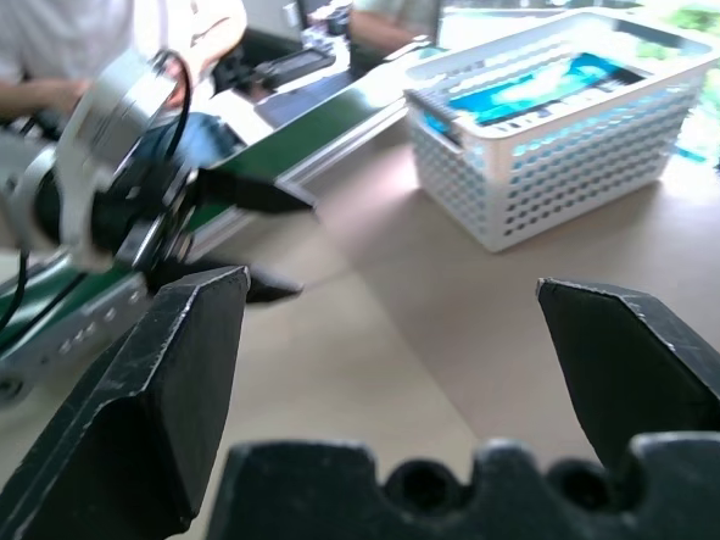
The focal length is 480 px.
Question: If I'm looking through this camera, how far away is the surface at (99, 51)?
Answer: 911 millimetres

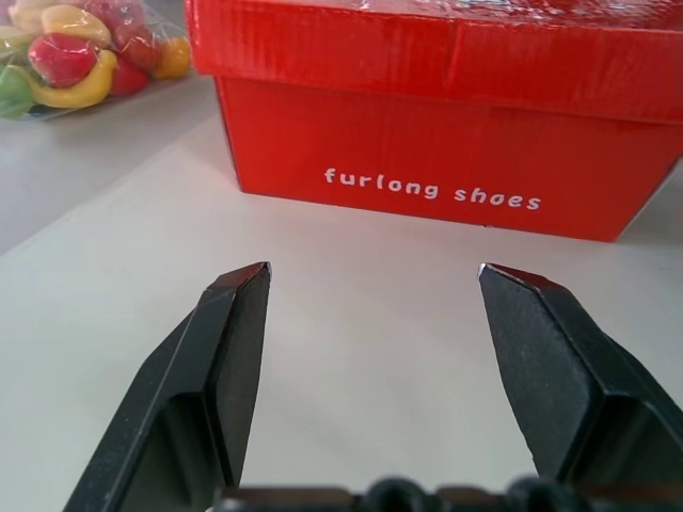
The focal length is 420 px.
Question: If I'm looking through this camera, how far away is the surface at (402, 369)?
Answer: 157 millimetres

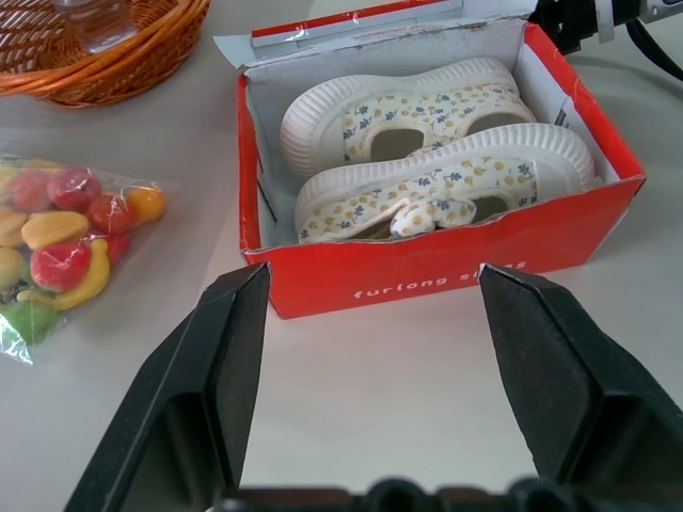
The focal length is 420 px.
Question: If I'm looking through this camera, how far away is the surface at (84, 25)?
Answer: 388 millimetres

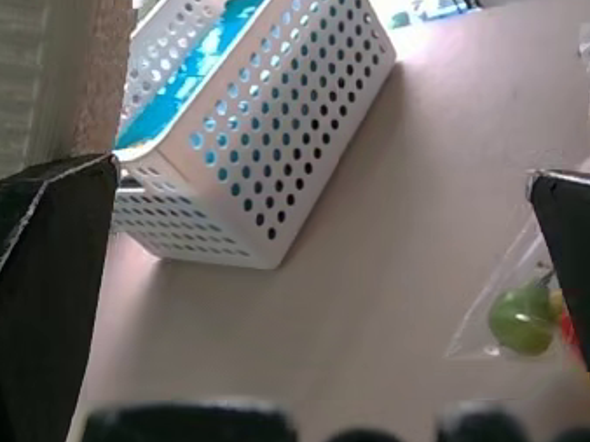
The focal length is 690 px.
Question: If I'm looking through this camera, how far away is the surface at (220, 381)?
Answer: 443 millimetres

